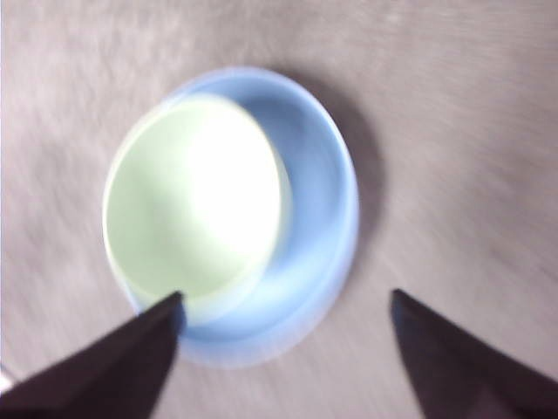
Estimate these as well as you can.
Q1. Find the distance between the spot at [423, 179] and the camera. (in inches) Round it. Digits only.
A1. 9

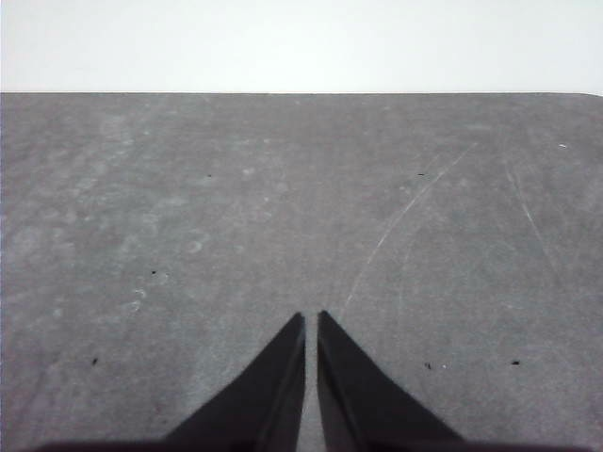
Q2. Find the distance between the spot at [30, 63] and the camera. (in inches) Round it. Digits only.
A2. 25

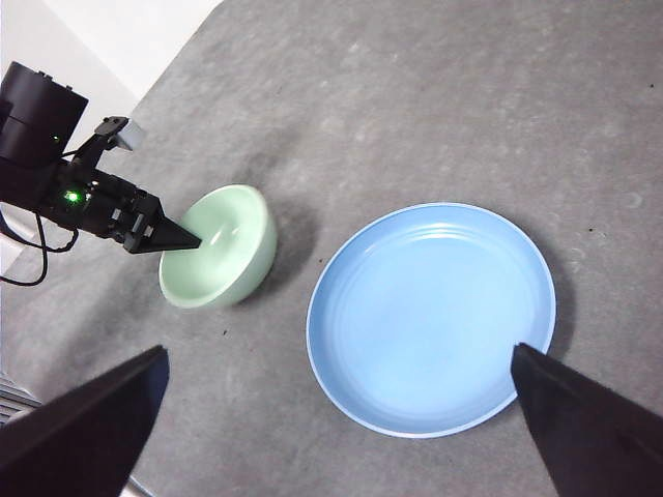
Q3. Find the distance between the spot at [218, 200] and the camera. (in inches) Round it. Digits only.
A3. 20

